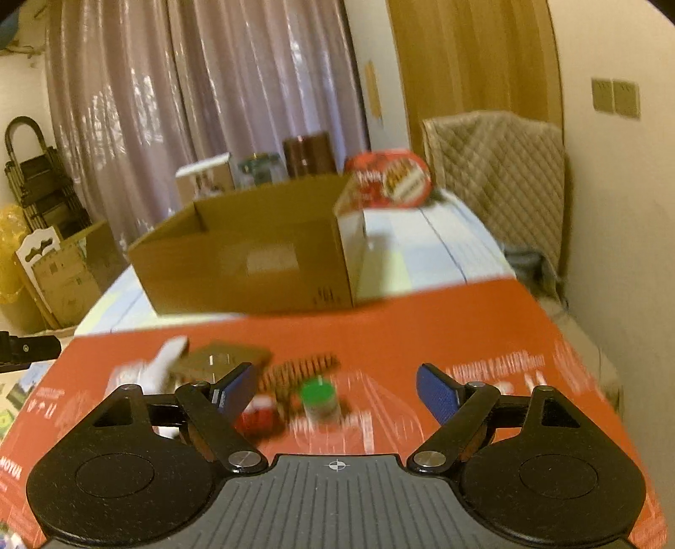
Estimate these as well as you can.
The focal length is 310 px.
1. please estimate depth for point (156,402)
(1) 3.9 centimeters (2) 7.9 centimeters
2
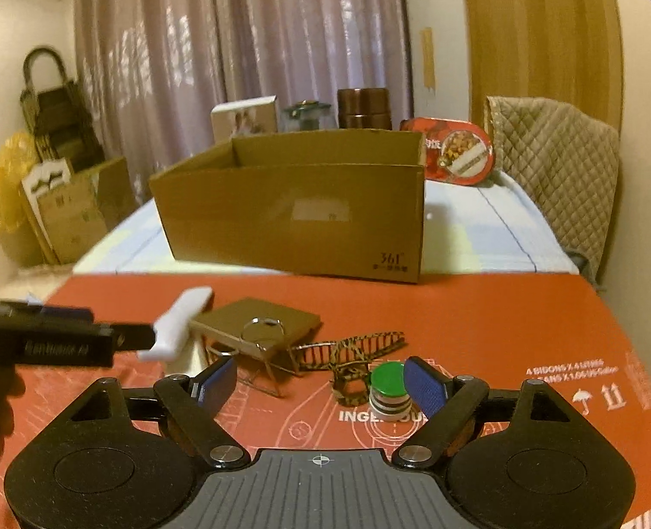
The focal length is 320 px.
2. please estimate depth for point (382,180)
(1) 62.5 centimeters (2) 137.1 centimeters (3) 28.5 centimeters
3
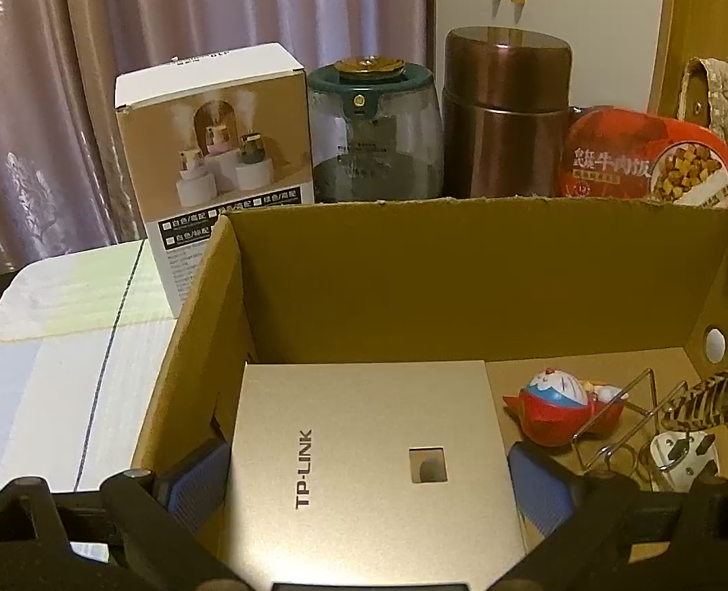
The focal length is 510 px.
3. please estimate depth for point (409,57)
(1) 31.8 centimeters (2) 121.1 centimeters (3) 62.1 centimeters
2
